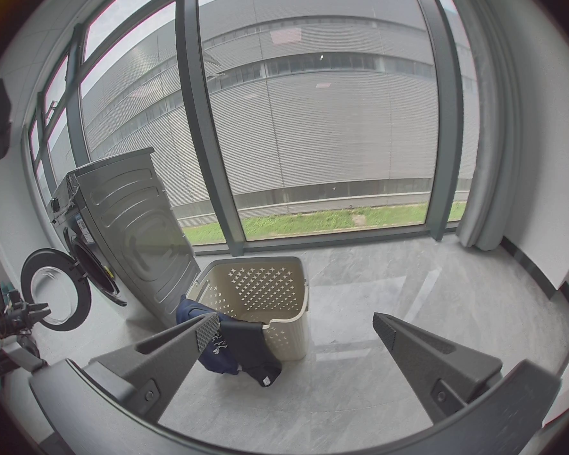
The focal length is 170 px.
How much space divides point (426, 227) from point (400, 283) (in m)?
0.641

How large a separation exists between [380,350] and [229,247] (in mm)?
1059

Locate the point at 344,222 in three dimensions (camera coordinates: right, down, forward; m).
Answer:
(0.440, -0.037, 1.168)

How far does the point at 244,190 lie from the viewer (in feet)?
3.598

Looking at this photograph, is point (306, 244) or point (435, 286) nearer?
point (435, 286)

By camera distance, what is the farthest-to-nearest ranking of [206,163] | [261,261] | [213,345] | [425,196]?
[425,196], [206,163], [261,261], [213,345]

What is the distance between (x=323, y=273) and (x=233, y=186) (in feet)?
2.649

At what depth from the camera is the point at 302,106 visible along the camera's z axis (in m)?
0.810

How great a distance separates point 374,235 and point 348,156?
0.590 meters

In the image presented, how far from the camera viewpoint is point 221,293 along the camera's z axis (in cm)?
64.3

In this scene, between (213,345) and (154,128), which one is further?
(154,128)

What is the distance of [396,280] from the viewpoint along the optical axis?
783 millimetres

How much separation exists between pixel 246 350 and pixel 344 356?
39.5cm

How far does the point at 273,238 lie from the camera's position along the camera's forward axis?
1272mm

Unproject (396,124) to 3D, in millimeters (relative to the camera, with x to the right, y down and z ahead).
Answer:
(675, -637, 792)

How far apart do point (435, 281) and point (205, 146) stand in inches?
58.83

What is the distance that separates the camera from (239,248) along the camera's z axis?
1.183m

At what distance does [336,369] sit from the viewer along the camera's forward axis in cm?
48.3

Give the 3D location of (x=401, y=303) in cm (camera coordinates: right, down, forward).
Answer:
(56.8, 37.2, 65.5)

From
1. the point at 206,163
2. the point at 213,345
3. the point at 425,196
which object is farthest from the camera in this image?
the point at 425,196

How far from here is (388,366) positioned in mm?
437

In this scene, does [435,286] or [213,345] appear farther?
[435,286]

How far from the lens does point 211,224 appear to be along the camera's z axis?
124.6 centimetres
